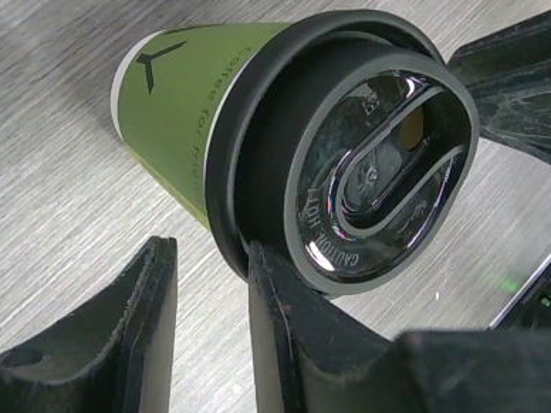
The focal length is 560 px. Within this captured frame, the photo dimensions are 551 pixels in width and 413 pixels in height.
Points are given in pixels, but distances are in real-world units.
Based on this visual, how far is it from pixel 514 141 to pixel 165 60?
114 millimetres

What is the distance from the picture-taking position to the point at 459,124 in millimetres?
162

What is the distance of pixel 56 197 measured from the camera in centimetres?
22.5

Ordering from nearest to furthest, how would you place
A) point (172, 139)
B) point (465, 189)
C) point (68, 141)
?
point (172, 139)
point (68, 141)
point (465, 189)

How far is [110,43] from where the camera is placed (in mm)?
217

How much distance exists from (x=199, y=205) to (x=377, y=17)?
7.0 centimetres

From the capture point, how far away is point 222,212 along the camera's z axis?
0.138 m

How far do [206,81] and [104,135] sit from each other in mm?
97

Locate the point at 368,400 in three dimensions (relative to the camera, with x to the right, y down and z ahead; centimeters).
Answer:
(0.7, 1.5, 4.5)

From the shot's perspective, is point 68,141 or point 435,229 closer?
point 435,229

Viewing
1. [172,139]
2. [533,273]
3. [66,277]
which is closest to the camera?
[172,139]

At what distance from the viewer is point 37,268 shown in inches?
9.10

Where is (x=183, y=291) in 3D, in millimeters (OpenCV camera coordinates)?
(-47, 44, 286)

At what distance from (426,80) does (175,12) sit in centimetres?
12.6

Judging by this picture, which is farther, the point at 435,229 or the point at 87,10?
the point at 87,10

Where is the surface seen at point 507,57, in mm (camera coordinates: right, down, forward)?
(72, -47, 179)

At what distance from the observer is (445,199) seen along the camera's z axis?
0.582 ft

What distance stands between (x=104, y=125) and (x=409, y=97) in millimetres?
132

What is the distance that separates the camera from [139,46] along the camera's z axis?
21.8 cm

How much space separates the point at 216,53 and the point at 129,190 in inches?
4.29

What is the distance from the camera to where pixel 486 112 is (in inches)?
6.75

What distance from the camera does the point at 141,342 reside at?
8.0 centimetres
